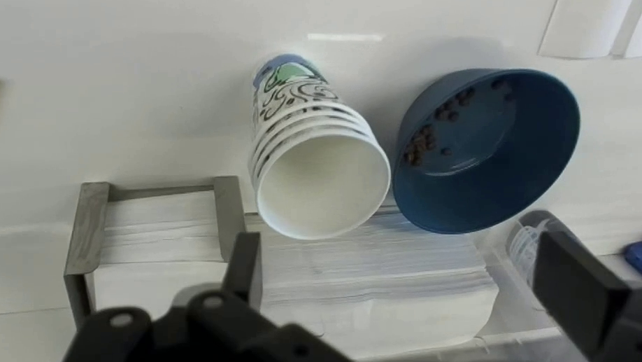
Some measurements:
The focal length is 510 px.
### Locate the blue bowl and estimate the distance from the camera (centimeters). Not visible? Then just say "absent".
(483,153), 54 centimeters

